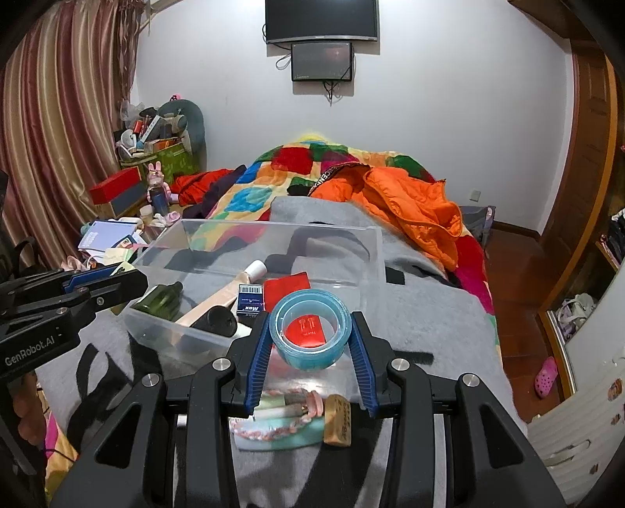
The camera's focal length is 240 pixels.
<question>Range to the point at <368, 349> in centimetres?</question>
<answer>Depth: 8.6 centimetres.</answer>
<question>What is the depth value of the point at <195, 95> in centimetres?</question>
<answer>About 143.3 centimetres from the camera.</answer>
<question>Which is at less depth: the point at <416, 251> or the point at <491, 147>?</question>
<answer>The closer one is the point at <416, 251>.</answer>
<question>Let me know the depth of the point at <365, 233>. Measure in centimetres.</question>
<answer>It's about 25.0 centimetres away.</answer>
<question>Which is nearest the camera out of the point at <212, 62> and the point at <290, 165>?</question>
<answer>That's the point at <290, 165>.</answer>
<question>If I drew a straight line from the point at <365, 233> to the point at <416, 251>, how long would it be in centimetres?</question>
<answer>Roughly 22.9 centimetres in a straight line.</answer>
